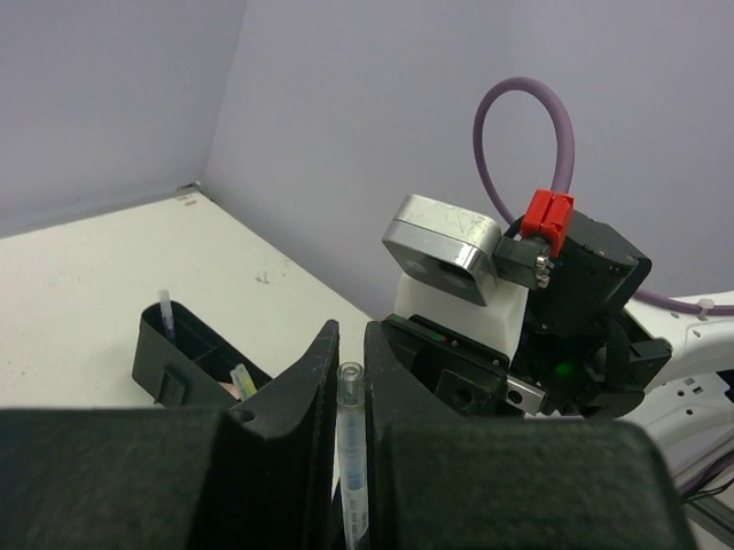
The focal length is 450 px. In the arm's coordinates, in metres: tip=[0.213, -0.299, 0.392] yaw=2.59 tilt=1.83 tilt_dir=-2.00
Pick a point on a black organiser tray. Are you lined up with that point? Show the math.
Black organiser tray: at (162, 354)
Spot straight below the gripper: below the picture
Offset right in the picture ≈ -0.112 m
Offset up in the picture ≈ 0.254 m
Picture right, in the arm's axes = (cos(yaw), sin(yaw)) = (cos(2.59), sin(2.59)) = (-0.852, 0.524)
Picture up, in the arm's axes = (-sin(yaw), cos(yaw)) = (-0.524, -0.852)
Move = offset right × picture right + offset up × picture up = -0.112 × (-0.852, 0.524) + 0.254 × (-0.524, -0.852) = (-0.038, -0.275) m
New position = tip + move = (0.213, -0.299) + (-0.038, -0.275) = (0.175, -0.574) m
Distance to move = √((-0.038)² + (-0.275)²) = 0.278 m
Lined up (within 0.02 m)? 0.278 ≥ 0.02, so no
